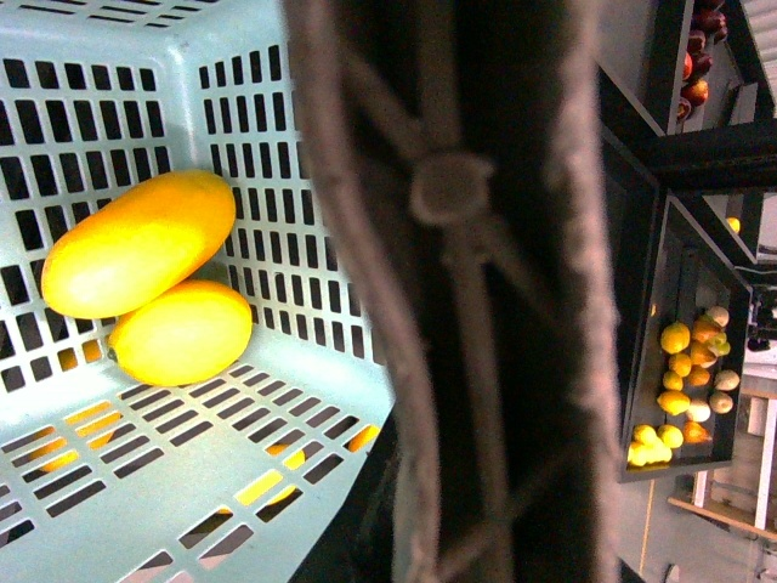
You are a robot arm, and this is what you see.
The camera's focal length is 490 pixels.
Let's figure out how wide the lemon is.
A. 18 cm
B. 8 cm
Answer: B
The mango near x=140, y=243 is how far from the lemon near x=183, y=332?
A. 4 cm
B. 6 cm
Answer: B
